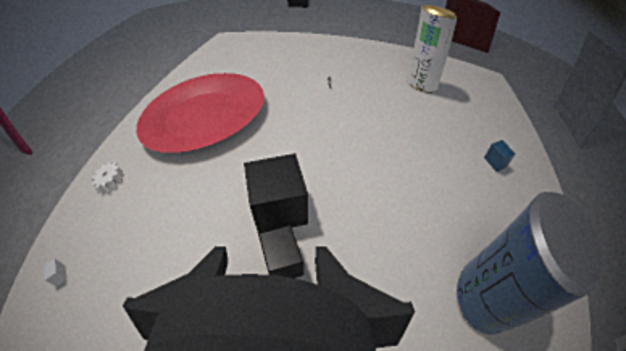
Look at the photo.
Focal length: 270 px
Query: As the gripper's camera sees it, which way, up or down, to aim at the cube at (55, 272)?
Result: Looks like down.
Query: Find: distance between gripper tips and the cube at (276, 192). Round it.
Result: I'd put it at 3 in.
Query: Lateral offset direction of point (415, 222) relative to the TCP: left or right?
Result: Right, I think.
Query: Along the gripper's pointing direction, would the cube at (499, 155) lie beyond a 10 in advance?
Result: no
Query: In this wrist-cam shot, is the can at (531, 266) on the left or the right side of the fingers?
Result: Hmm, right.
